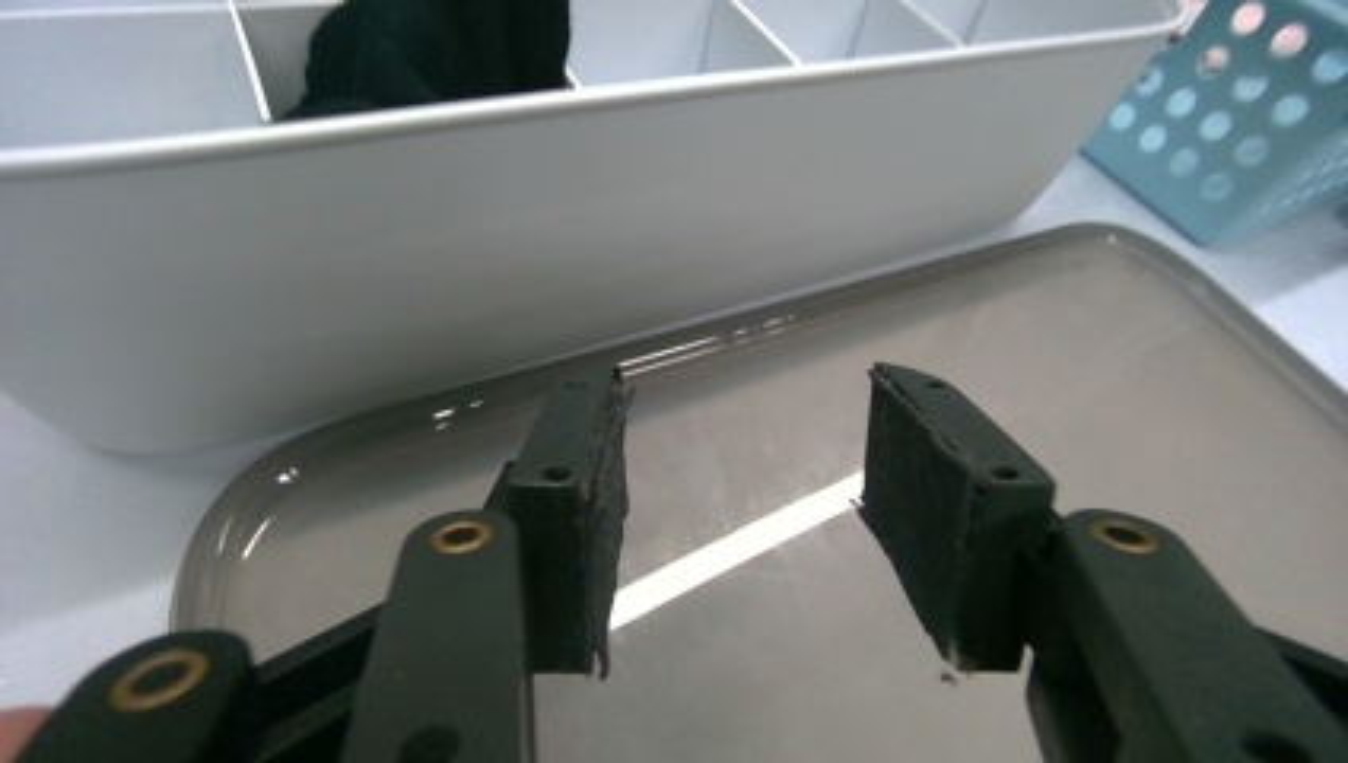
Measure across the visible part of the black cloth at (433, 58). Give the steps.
Physical span ≈ 5.6 cm
Edges: (309, 58), (564, 58)
Span in the image = 564 - 309 = 255 px
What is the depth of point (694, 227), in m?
0.153
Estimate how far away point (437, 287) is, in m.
0.131
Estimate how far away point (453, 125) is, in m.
0.104
